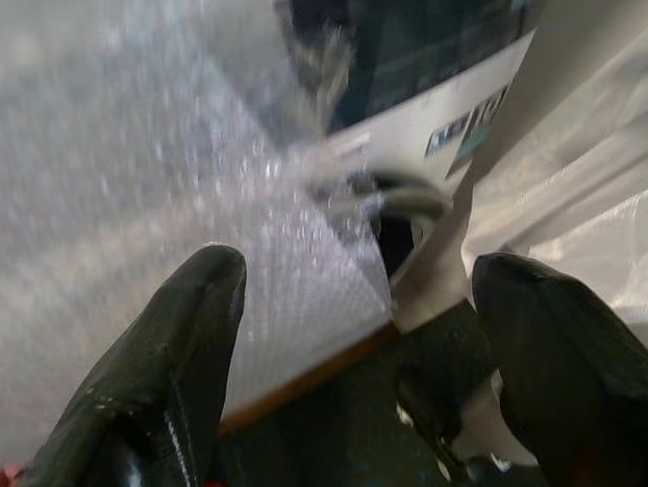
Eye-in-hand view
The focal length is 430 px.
- Find the distance between the surface at (x=289, y=197) and the camera.
- 18.3 centimetres
- What is the depth value of the surface at (x=462, y=80)?
- 30.0 centimetres
- What depth does the camera see the surface at (x=351, y=298) at?
- 30.5 centimetres
- For my depth test, please say which of the surface at (x=549, y=126) and the surface at (x=623, y=329) is the farther object.
- the surface at (x=549, y=126)
- Looking at this photo, what's the depth of the surface at (x=520, y=395)?
- 8.2 centimetres
